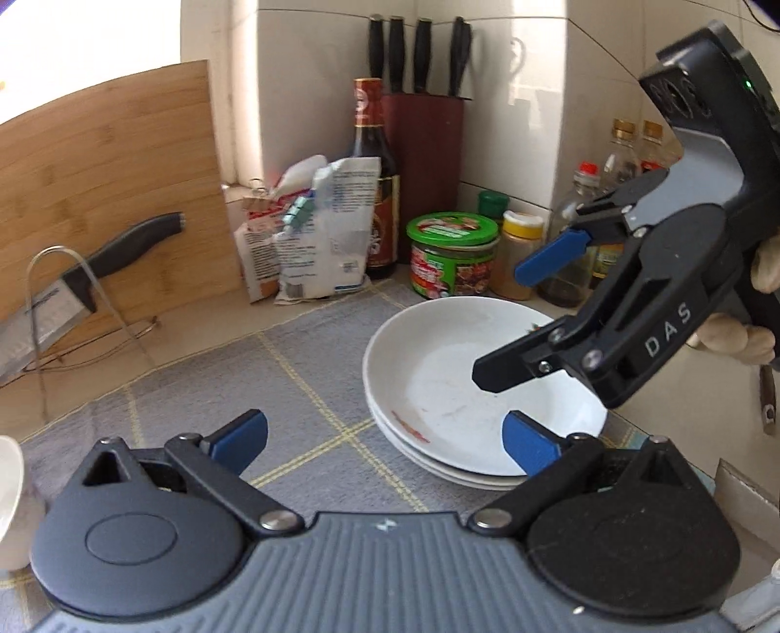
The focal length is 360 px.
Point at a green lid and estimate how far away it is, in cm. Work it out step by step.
Location: (445, 229)
Endpoints: (406, 229), (497, 229)
Size in pixels = 497 - 406 = 91 px
True size ≈ 10.1 cm
Distance from the camera = focal length · true size / size in pixels = 360 · 10.1 / 91 = 40.0 cm
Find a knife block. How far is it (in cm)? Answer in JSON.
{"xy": [423, 126], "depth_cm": 39.0}
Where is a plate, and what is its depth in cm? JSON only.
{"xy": [418, 359], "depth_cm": 29.7}
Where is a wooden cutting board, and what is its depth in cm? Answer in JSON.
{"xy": [120, 152], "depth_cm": 24.0}
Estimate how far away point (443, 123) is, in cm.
39.8
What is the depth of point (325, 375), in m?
0.308
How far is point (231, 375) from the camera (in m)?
0.303
